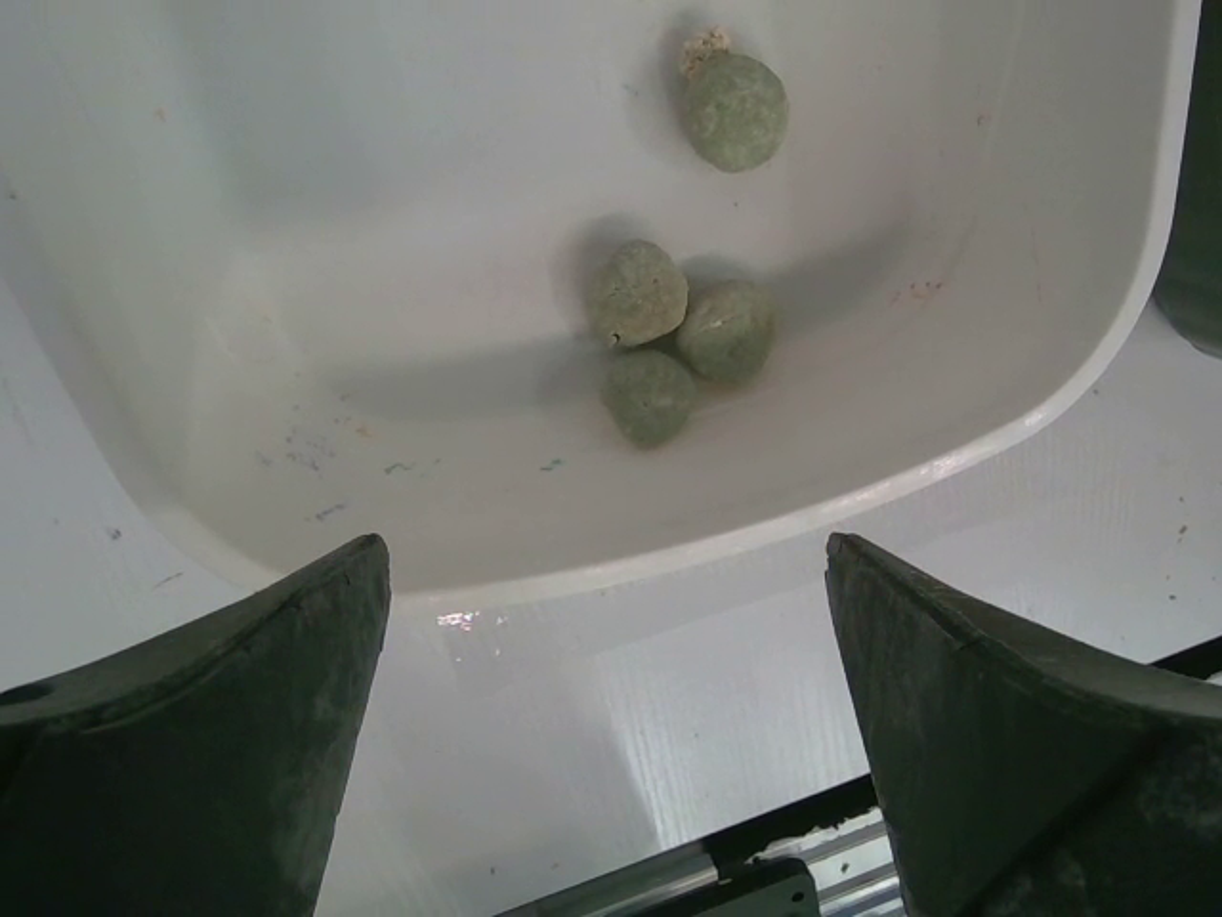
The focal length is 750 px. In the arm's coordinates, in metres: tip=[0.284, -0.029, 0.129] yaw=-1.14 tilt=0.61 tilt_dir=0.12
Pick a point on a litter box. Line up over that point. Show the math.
Litter box: at (319, 224)
Going straight down, the gripper lands at: (541, 425)
Offset right in the picture ≈ -0.064 m
Offset up in the picture ≈ 0.066 m
Picture right, in the arm's axes = (cos(yaw), sin(yaw)) = (cos(-1.14), sin(-1.14)) = (0.418, -0.909)
Picture up, in the arm's axes = (-sin(yaw), cos(yaw)) = (0.909, 0.418)
Move = offset right · picture right + offset up · picture up = -0.064 · (0.418, -0.909) + 0.066 · (0.909, 0.418) = (0.033, 0.086) m
New position = tip + move = (0.284, -0.029) + (0.033, 0.086) = (0.317, 0.057) m
Distance to move = √(0.033² + 0.086²) = 0.092 m
Lined up to begin with (within 0.02 m)? 0.092 ≥ 0.02, so no
